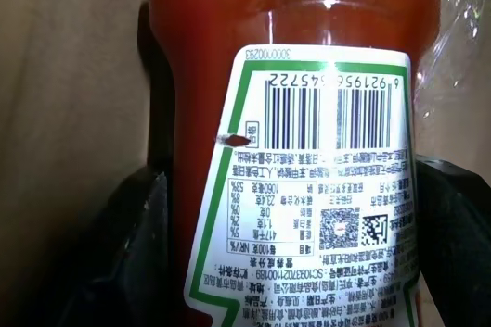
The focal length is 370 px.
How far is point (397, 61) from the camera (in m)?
0.07
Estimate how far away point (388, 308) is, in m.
0.07
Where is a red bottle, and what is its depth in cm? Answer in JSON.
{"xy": [293, 96], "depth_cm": 6.6}
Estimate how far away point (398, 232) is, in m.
0.07
